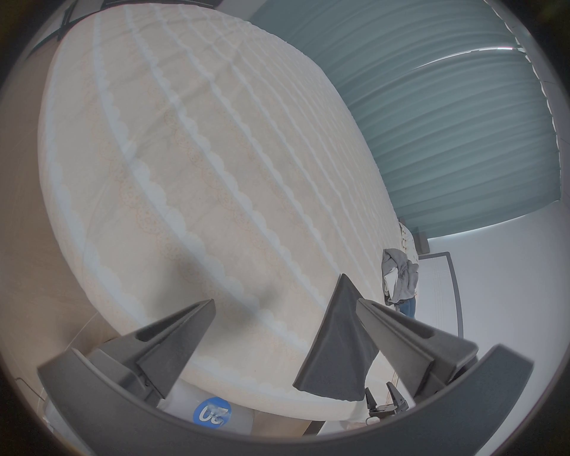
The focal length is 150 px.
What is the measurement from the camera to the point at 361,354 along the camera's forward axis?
272 mm

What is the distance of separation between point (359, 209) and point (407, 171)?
4.298 feet

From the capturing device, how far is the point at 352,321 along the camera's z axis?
26.9cm

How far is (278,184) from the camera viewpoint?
225mm

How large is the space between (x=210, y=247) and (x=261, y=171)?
126 mm

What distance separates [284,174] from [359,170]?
495mm

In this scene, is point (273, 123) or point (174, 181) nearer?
point (174, 181)

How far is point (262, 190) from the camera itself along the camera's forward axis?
0.663ft

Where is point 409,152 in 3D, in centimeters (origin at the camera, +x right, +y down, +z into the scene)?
(116.7, -70.3, 108.7)

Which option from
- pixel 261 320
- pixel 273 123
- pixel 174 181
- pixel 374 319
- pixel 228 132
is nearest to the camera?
pixel 374 319

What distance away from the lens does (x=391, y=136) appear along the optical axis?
43.59 inches

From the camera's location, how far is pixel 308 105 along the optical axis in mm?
381

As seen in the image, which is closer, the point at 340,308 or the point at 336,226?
the point at 340,308

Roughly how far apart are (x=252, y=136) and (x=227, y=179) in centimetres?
9.2

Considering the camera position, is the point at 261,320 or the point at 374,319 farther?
the point at 261,320

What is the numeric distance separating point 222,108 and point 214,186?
13.2 cm

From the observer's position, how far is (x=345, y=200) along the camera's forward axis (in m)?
0.385

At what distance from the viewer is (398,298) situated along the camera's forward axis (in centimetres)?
46.8

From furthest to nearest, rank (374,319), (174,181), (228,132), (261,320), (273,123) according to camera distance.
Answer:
(273,123)
(228,132)
(261,320)
(174,181)
(374,319)

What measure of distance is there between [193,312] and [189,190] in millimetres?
114

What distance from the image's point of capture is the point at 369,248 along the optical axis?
45.6cm

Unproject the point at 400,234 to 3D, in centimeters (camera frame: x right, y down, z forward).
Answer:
(100.7, 5.5, 114.2)

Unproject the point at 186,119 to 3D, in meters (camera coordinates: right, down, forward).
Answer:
(-0.115, -0.129, 0.140)
